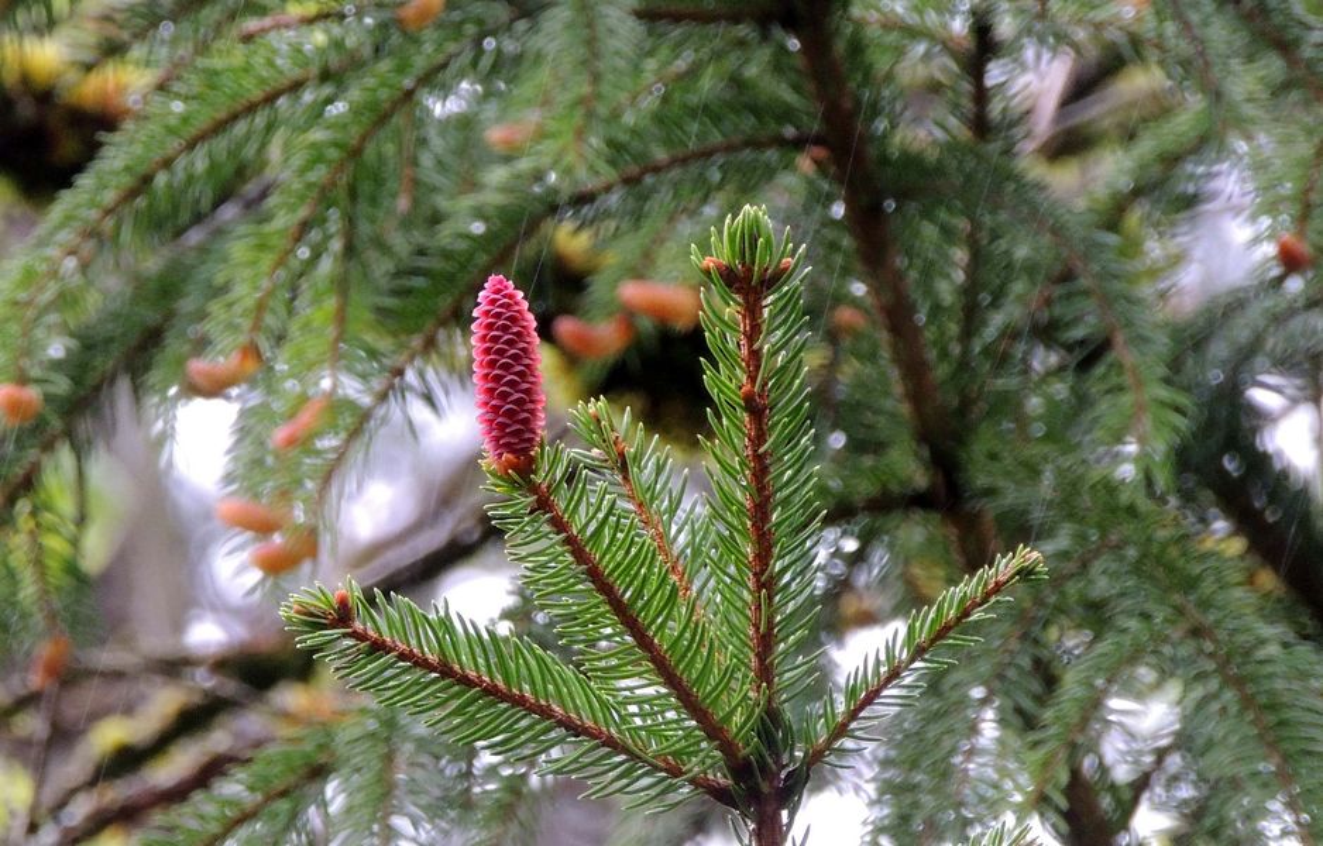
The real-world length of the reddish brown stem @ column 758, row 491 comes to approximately 100mm.
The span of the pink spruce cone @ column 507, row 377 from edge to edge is 14mm.
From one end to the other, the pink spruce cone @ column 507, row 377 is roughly 42mm.
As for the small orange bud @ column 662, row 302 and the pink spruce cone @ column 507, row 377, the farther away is the small orange bud.
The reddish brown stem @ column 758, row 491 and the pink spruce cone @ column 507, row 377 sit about 69mm from each other.
